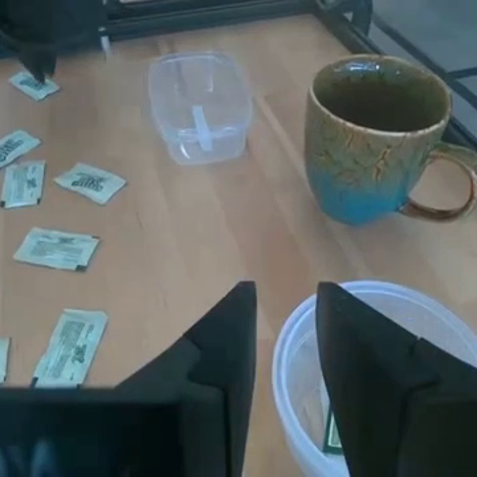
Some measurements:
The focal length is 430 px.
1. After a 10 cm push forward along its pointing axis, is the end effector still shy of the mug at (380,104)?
Yes.
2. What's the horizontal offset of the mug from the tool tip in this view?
From here, 10.0 cm right.
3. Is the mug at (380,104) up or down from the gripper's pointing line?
Move the gripper up.
